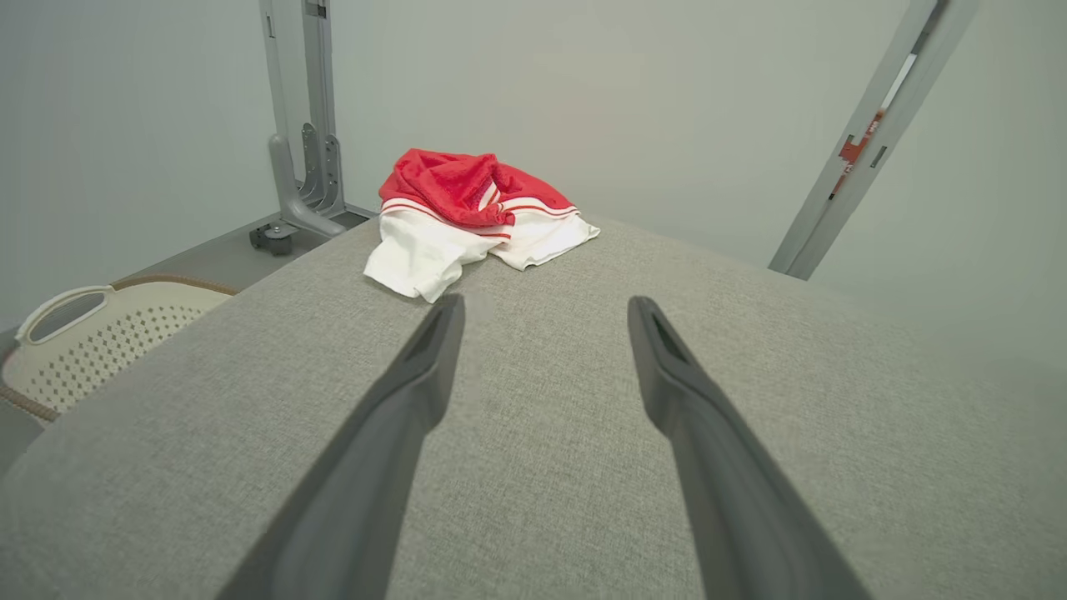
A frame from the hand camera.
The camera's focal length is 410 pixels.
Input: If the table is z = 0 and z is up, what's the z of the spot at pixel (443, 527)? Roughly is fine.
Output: Its height is 0 millimeters.
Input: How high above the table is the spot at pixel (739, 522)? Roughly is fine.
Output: It's 145 millimeters up.
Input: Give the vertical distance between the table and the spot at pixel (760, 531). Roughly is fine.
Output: Its height is 146 millimeters.
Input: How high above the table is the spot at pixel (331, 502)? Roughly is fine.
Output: Its height is 139 millimeters.
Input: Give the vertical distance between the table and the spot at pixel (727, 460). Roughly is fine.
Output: It's 145 millimeters up.
